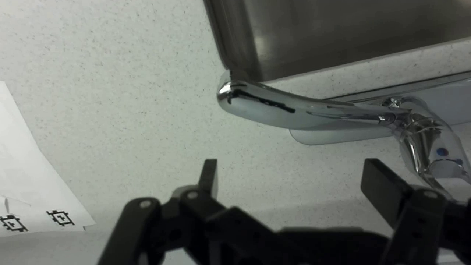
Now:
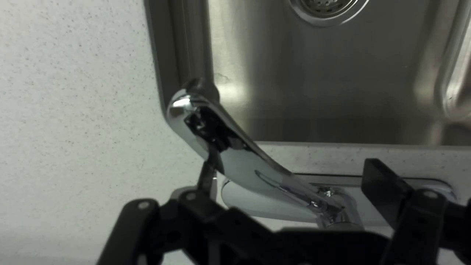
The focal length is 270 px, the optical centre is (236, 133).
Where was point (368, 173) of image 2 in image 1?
on the gripper
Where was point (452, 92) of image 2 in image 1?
out of view
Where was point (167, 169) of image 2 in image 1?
[234, 118]
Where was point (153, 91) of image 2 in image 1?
[211, 43]
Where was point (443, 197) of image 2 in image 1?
on the gripper
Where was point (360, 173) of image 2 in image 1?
[425, 76]
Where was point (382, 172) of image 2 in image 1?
on the gripper
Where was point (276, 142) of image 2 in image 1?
[335, 66]
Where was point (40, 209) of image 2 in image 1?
[126, 183]
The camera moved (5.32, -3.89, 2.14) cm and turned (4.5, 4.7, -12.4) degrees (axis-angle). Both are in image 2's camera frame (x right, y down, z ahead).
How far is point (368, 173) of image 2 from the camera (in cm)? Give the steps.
Same point in image 1: it moves with the camera, so can't triangulate
Depth ≈ 15.3 cm
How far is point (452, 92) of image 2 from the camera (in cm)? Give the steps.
Same point in image 1: out of view, so can't triangulate
Depth ≈ 37.3 cm
